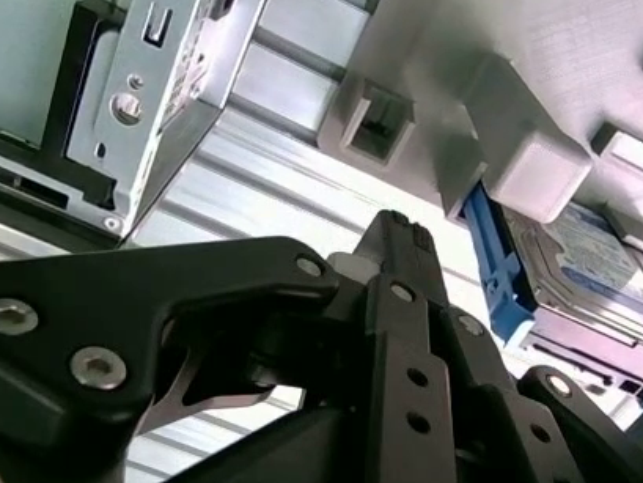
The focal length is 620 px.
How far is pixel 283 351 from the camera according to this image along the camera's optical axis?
4.36 inches

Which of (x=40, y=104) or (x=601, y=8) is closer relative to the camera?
(x=40, y=104)

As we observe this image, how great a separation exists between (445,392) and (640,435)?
64.87 inches

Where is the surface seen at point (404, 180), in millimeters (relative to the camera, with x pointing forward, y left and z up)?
(371, -50, 36)

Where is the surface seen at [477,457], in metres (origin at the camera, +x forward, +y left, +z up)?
(0.093, -0.024, -0.033)

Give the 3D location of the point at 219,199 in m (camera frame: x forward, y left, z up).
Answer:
(0.391, 0.063, 0.026)

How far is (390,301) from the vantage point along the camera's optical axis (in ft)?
0.381

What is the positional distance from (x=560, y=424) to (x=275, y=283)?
5.7cm

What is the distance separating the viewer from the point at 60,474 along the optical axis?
7.2cm

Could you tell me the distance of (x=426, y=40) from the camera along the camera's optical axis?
1.091ft

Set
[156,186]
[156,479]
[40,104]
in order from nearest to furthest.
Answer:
[40,104]
[156,186]
[156,479]

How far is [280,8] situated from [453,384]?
27.4 centimetres

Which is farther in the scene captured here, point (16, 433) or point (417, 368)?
point (417, 368)

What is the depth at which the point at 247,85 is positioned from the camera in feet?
1.172

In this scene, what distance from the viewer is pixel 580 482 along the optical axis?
0.084 meters

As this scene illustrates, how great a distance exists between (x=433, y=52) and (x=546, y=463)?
0.285 m

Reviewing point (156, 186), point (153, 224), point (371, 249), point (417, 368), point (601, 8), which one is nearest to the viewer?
point (417, 368)

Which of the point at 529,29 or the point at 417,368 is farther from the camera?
the point at 529,29

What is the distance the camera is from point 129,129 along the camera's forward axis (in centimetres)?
19.1

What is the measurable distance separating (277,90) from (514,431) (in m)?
0.295

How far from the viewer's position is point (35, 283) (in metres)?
0.083

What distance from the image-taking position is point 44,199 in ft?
0.689

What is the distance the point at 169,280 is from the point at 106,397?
2.7 cm
